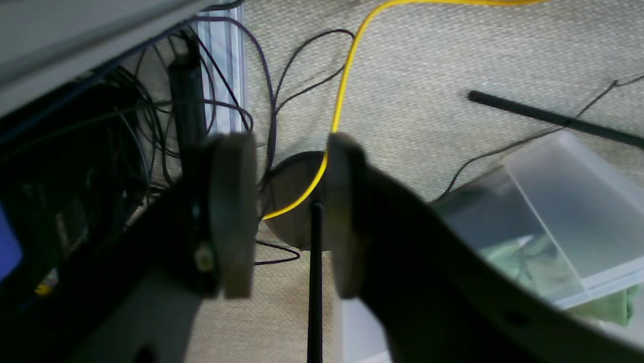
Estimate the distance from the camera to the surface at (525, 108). Roughly 648mm.
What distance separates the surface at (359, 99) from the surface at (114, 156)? Roughly 406mm.
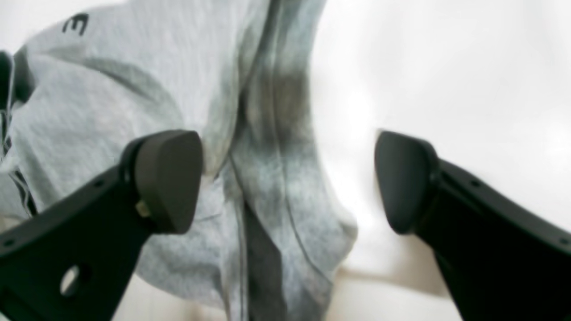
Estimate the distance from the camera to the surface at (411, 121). Roughly 122mm.
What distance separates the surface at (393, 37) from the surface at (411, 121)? Roughly 42mm.
